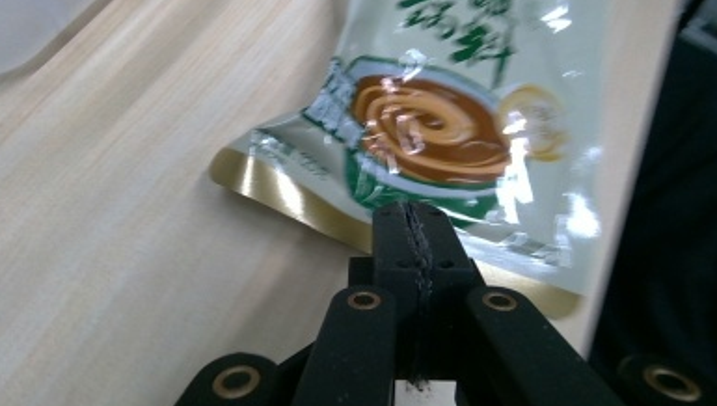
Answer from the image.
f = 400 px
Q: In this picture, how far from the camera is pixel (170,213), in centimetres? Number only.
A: 12.1
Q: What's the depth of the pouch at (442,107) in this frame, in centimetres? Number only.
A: 13.1
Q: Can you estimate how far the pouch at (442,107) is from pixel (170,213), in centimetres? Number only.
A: 9.1
